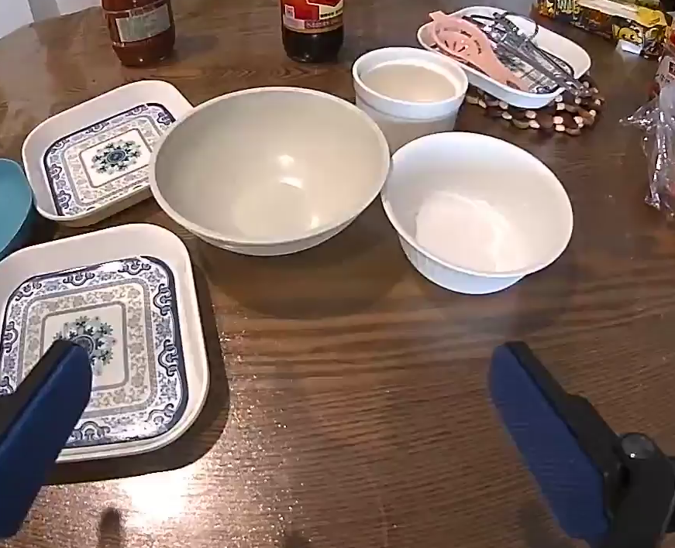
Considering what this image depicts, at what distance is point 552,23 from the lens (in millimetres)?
542

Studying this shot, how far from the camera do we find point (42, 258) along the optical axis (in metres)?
0.269

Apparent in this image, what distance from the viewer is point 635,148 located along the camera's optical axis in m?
0.376

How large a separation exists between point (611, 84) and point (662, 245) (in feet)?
0.809

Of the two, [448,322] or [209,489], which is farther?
[448,322]

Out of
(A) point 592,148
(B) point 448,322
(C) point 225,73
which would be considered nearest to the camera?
(B) point 448,322

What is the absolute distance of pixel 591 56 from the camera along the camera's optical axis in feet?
1.609

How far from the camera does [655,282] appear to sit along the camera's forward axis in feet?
0.938

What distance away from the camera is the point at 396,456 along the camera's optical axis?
0.729 feet

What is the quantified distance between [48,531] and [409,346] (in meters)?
0.218

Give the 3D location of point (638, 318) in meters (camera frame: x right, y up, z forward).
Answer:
(0.198, -0.036, 0.268)

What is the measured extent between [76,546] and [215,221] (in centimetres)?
20.9

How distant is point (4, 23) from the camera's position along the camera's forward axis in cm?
104.8

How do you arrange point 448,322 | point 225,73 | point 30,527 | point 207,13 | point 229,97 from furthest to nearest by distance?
point 207,13 > point 225,73 > point 229,97 > point 448,322 > point 30,527

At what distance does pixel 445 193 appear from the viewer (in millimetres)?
317

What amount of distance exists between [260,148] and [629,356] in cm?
28.4

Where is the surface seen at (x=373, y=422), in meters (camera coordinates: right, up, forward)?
(0.019, -0.076, 0.233)

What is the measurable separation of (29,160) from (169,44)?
20.6 cm

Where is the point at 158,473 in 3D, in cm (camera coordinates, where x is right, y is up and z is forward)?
(-8.5, -10.2, 21.0)

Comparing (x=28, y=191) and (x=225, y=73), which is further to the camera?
(x=225, y=73)

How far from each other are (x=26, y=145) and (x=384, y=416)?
0.349 meters

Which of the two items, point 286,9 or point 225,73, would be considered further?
point 225,73

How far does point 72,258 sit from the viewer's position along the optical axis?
27.4 cm
